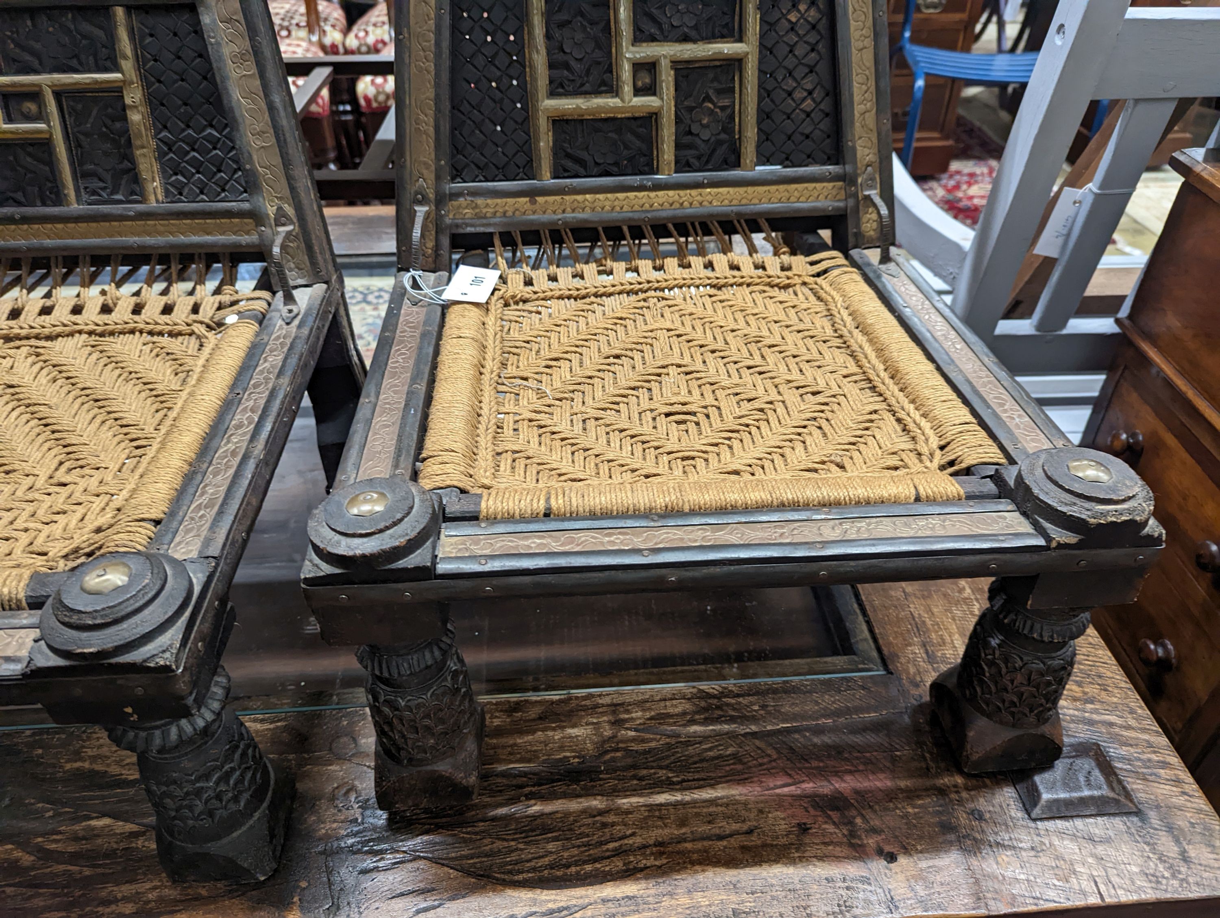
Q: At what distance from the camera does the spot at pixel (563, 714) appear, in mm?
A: approximately 776 mm
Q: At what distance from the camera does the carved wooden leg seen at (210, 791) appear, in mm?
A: approximately 611 mm
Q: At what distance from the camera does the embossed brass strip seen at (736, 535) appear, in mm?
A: approximately 601 mm
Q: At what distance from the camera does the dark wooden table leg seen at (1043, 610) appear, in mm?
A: approximately 635 mm
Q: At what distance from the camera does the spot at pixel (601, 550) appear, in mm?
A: approximately 595 mm
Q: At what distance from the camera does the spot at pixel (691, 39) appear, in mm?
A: approximately 842 mm
